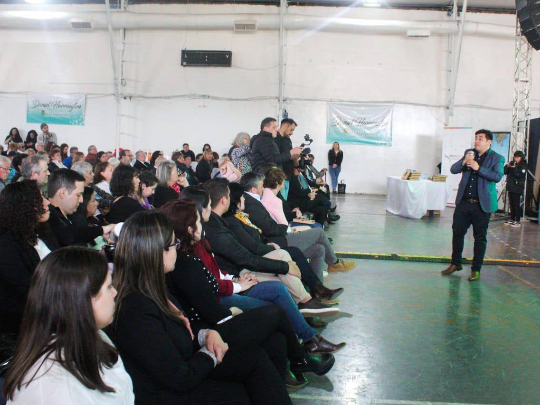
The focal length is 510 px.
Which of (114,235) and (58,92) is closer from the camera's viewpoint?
(114,235)

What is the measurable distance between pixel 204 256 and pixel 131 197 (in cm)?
147

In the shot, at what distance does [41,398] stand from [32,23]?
1320 cm

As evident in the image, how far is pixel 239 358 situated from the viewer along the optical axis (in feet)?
6.13

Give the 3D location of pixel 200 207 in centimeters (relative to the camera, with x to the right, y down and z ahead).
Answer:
(-38, 3, 276)

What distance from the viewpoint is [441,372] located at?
9.01 feet

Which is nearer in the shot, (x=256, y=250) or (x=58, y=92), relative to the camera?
(x=256, y=250)

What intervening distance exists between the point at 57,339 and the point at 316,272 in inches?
128

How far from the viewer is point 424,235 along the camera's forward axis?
7295 millimetres

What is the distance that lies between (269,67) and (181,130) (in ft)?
8.97

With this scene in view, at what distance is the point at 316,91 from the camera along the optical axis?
13.2 m

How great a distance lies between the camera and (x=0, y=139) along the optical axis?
13.1 meters

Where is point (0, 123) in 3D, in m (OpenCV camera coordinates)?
(-6.89, -2.03, 13.02)

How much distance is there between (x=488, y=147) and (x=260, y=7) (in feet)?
30.3

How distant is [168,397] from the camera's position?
166 cm

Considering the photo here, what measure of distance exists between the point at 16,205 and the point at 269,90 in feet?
36.9

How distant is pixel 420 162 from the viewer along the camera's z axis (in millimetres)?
13408

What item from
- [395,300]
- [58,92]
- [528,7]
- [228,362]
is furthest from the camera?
[58,92]

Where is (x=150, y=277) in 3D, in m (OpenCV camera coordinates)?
(-0.40, 0.25, 1.72)

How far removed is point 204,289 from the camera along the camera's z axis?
7.01 ft

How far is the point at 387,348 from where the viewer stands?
307 cm

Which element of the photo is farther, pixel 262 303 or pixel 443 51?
pixel 443 51

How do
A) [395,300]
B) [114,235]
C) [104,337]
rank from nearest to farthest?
[104,337]
[114,235]
[395,300]
